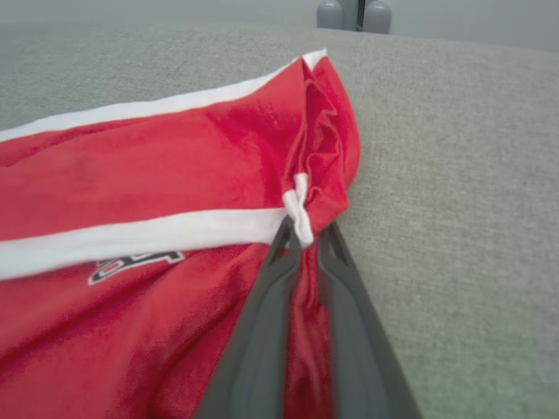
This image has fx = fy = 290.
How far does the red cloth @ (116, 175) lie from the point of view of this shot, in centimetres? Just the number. 11.6
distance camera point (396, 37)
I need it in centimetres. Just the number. 16.2
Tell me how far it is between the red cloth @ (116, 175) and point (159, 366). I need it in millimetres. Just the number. 73
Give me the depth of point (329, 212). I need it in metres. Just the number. 0.088
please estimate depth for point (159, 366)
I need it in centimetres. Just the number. 8.0
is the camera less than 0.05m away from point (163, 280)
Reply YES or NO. NO.
